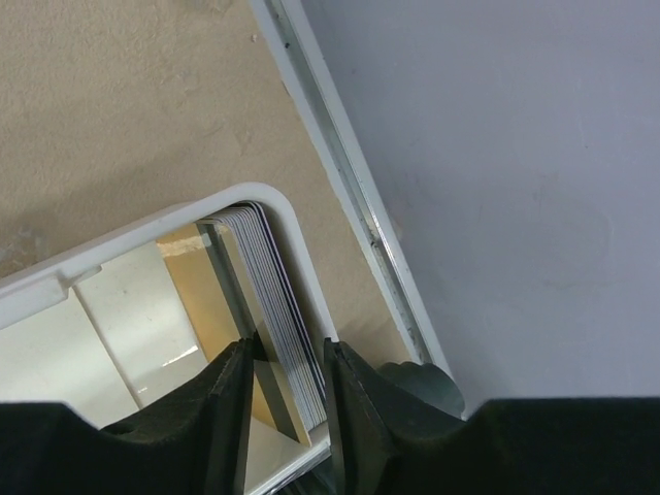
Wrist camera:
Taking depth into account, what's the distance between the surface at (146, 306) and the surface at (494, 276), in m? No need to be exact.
That's roughly 0.18 m.

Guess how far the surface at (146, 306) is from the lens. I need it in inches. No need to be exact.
It's roughly 7 in from the lens.

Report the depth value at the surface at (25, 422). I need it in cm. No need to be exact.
Roughly 3 cm from the viewpoint.

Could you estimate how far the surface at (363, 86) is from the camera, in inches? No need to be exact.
Maybe 9 in.

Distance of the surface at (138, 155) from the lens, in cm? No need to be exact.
I'd estimate 17 cm.

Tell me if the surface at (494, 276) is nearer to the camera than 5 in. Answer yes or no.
No

